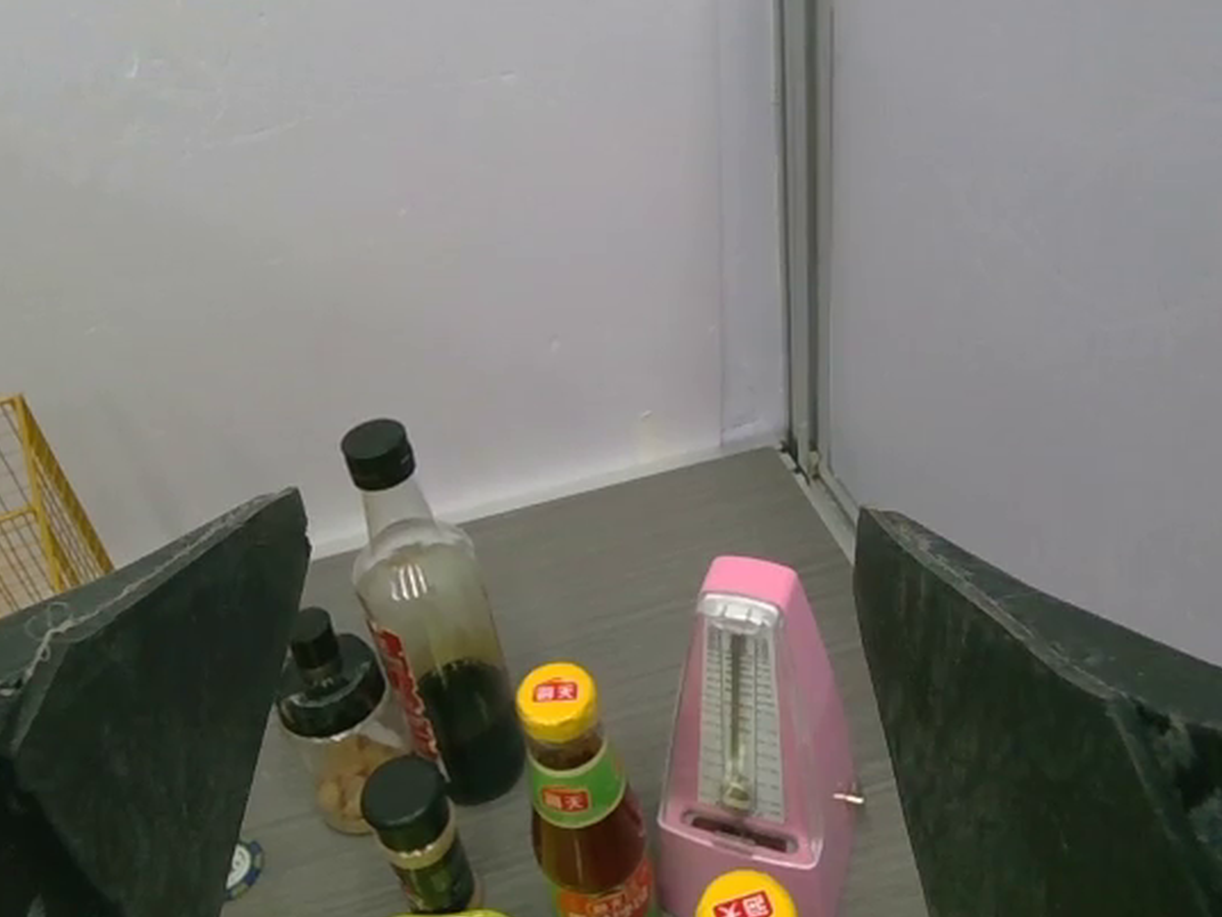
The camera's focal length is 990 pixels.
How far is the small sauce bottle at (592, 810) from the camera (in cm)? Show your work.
Physical size ≈ 4.6 cm
Opposite edges: (532, 824), (634, 801)
Size in pixels = √((634 - 532)² + (824 - 801)²) = 105 px
Distance from the camera = focal length × physical size / size in pixels = 990 × 4.6 / 105 = 43.4 cm
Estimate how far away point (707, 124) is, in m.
0.709
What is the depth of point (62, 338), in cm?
68.4
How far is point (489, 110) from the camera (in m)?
0.670
